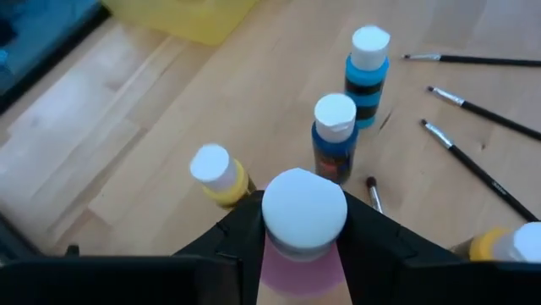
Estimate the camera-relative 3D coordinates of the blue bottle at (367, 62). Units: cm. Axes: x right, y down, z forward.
7.1, -7.0, 20.5
